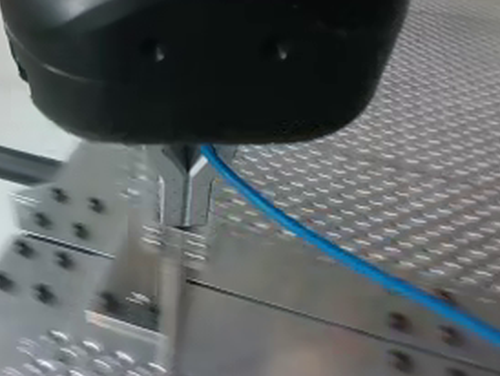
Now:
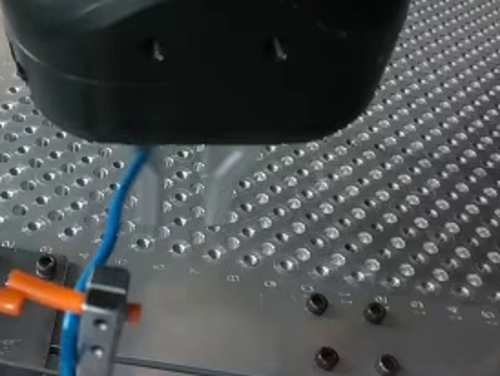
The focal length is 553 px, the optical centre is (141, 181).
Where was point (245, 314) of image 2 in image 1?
[318, 277]
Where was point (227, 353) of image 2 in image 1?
[300, 297]
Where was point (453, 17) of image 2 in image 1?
out of view
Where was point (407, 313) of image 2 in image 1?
[449, 295]
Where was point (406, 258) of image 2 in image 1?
[453, 259]
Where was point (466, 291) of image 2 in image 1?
out of view
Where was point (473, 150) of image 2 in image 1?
out of view
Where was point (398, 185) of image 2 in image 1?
[463, 209]
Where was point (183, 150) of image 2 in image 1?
[286, 168]
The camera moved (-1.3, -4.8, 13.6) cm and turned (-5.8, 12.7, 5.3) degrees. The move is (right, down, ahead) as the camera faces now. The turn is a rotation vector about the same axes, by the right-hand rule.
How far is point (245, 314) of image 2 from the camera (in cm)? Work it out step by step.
Same point in image 1: (318, 277)
Lens distortion: small
With the camera's turn undone = (318, 277) rotated by (5.8, -12.7, -5.3) degrees = (194, 207)
Disparity in y = 207 - 314 = -107 px
Pixels from centre = 207 - 181 = 26 px
Depth = (focal length · move down - pixels from centre · move ahead) / disparity = (553 · (-4.8) - 26 · 13.6) / (-107) = (-2654.4 - 353.6) / (-107) = -3008 / (-107) = 28.1 cm
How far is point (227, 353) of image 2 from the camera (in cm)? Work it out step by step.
Same point in image 1: (300, 297)
Lens distortion: small
With the camera's turn undone = (300, 297) rotated by (5.8, -12.7, -5.3) degrees = (179, 227)
Disparity in y = 227 - 353 = -126 px
Pixels from centre = 227 - 181 = 46 px
Depth = (focal length · move down - pixels from centre · move ahead) / disparity = (553 · (-4.8) - 46 · 13.6) / (-126) = (-2654.4 - 625.6) / (-126) = -3280 / (-126) = 26.0 cm
